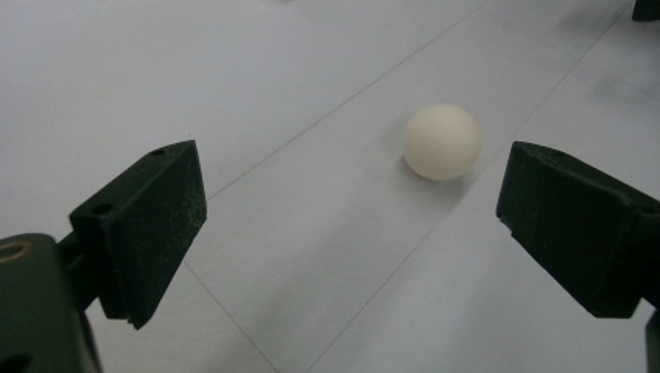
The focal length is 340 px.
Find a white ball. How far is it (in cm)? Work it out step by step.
Position in the image: (442, 132)
Edges: (405, 142), (480, 142)
Size in pixels = 480 - 405 = 75 px
Actual size ~ 3.6 cm
Depth = focal length * actual size / size in pixels = 340 * 3.6 / 75 = 16.3 cm
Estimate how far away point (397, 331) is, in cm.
14.5
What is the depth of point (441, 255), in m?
0.165
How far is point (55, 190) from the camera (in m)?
0.169
